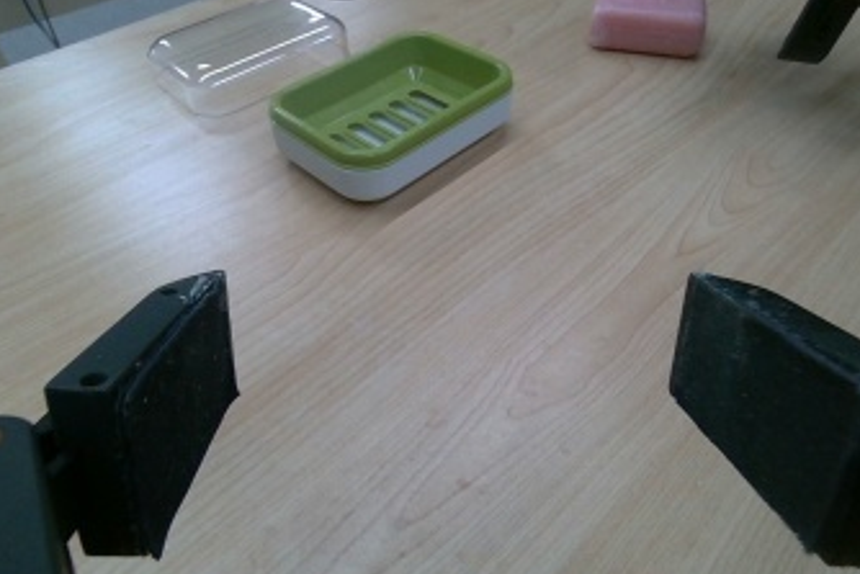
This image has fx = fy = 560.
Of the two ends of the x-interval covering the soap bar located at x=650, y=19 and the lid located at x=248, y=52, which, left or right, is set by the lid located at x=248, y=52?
Left
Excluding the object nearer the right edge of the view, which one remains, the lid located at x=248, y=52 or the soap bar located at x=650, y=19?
The lid
